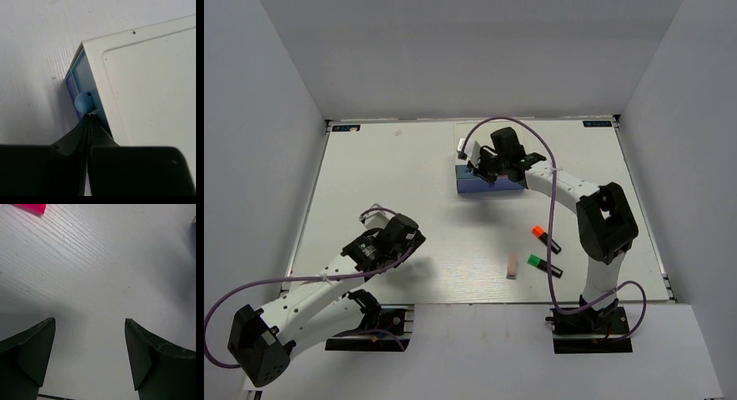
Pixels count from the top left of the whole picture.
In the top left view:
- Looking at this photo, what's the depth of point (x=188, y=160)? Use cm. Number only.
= 11.6
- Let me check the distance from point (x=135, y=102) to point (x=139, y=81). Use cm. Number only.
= 1.5
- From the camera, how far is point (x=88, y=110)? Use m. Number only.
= 0.136
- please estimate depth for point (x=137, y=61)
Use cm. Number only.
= 10.7
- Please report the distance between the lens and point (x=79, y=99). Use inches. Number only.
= 5.3
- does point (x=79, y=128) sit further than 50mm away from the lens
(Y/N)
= Y
